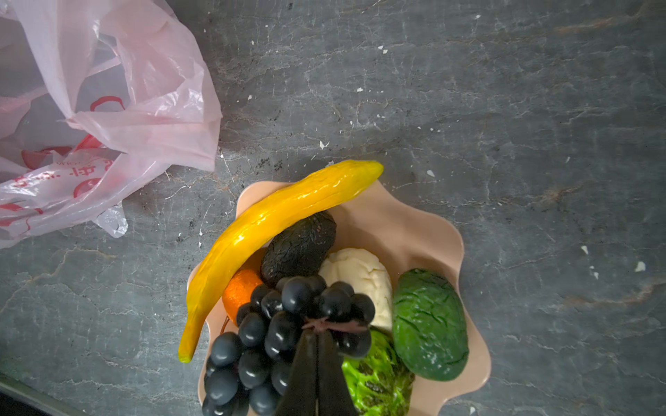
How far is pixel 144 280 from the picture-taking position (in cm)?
29.6

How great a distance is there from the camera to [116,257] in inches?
12.00

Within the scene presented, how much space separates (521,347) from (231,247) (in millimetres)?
297

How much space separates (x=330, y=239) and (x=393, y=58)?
8.56 inches

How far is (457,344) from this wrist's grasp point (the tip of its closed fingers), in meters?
0.120

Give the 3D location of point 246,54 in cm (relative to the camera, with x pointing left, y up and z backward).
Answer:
(9.4, 18.7, -30.3)

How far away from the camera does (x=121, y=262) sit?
0.303 metres

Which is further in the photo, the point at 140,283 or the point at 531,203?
the point at 140,283

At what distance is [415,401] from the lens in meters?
0.201

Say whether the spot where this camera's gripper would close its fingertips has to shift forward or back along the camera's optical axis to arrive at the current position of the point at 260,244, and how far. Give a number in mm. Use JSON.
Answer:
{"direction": "forward", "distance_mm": 115}

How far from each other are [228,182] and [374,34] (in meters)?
0.245

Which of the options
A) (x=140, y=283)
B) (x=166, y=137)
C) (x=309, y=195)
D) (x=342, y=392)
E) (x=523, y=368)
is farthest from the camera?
(x=140, y=283)

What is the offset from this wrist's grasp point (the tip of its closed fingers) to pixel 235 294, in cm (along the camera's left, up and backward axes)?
(6.9, -1.8, -10.3)

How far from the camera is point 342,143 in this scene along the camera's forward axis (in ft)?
0.903

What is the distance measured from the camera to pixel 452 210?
0.252m

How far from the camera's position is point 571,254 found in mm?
233

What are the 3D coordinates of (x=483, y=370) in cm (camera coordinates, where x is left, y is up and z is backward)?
(-12.4, -11.4, -17.5)

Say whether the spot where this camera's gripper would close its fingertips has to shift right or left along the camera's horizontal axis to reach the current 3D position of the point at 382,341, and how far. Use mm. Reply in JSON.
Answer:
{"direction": "right", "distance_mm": 54}

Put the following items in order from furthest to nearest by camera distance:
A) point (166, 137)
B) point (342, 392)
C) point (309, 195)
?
point (166, 137), point (309, 195), point (342, 392)

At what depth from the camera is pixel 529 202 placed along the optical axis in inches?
9.53

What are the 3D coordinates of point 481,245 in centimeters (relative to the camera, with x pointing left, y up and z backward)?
(-17.2, -3.7, -24.5)

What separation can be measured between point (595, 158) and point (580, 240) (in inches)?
3.13

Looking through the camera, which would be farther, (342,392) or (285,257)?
(285,257)

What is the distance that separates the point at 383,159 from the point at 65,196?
34.8cm

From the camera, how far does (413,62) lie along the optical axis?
272 millimetres

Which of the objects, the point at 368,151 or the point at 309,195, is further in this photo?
the point at 368,151

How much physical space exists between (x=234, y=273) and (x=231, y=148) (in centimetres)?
15.7
